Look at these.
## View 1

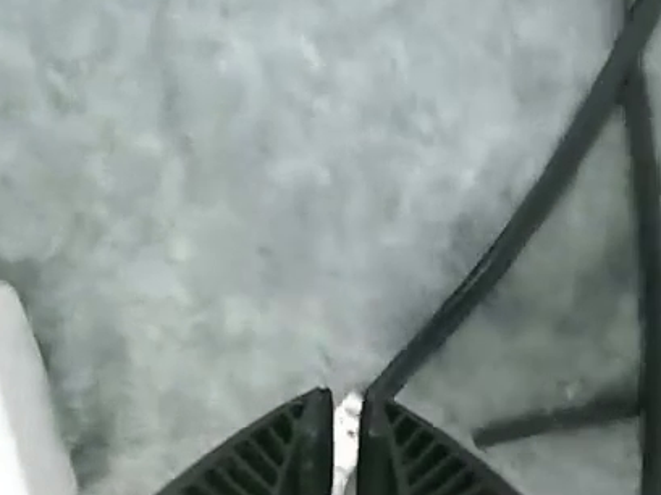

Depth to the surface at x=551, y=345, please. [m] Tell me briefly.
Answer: That's 0.146 m.
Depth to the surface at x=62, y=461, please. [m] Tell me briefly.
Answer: That's 0.156 m.
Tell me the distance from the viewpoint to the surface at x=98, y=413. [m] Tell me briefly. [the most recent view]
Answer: Estimated at 0.158 m.
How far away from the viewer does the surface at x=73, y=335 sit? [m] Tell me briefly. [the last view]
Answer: Close to 0.159 m.
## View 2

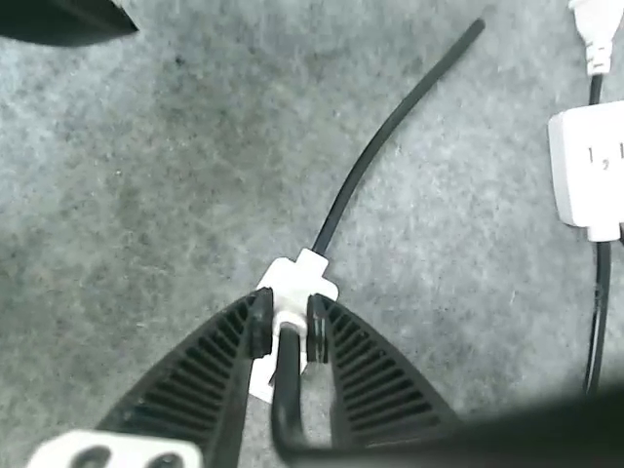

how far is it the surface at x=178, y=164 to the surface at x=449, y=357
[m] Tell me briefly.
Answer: ~0.139 m
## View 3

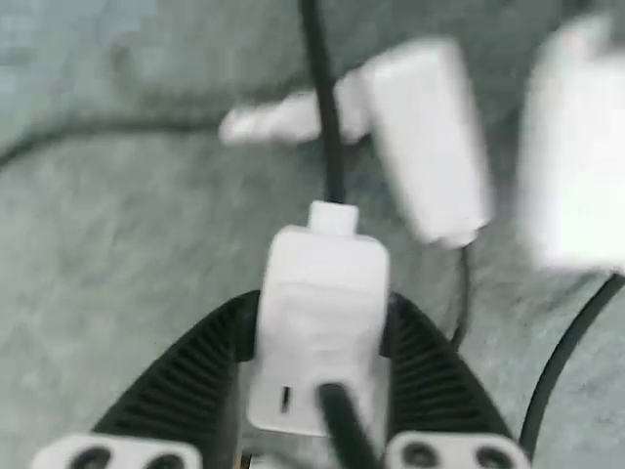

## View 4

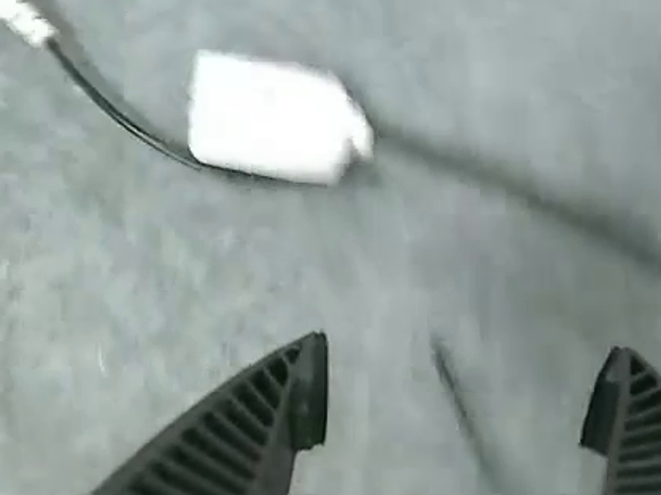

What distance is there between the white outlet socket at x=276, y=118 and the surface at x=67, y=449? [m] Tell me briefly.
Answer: They're about 0.129 m apart.
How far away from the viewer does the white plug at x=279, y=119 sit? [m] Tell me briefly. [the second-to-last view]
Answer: 0.124 m from the camera.
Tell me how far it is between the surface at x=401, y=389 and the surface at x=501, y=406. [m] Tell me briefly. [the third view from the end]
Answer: 0.124 m or so.
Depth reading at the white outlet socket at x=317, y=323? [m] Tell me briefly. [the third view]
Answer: 0.109 m from the camera.
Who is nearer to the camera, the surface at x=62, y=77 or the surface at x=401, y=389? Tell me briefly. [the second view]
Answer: Pretty sure it's the surface at x=401, y=389.
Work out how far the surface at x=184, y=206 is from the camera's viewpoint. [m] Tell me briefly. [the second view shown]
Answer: That's 0.177 m.
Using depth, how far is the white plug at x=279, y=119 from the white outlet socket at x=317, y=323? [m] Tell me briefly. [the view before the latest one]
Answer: Somewhere around 0.057 m.
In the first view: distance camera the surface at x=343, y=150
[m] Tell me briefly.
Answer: Roughly 0.153 m.
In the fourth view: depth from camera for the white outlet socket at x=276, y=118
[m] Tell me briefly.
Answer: Depth: 0.257 m.
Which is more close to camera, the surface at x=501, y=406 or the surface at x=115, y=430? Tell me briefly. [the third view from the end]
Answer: The surface at x=115, y=430 is nearer.
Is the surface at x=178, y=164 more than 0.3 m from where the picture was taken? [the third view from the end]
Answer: no
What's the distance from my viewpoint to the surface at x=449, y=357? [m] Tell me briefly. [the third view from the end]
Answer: Close to 0.189 m.
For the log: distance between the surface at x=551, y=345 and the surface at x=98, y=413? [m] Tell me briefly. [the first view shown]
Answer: Straight line: 0.097 m.
